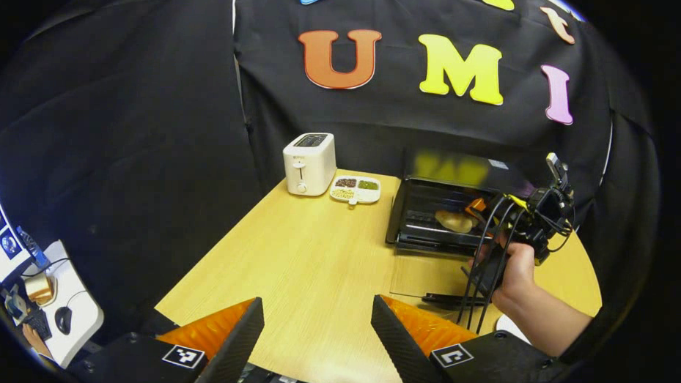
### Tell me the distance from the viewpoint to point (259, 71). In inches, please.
28.9 inches

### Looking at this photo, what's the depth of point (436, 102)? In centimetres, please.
74.6 centimetres

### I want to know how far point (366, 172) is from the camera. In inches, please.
35.9 inches

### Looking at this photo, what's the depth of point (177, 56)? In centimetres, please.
45.5 centimetres

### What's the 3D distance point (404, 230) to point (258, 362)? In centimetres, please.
39.6 centimetres

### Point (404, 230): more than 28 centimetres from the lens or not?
Yes

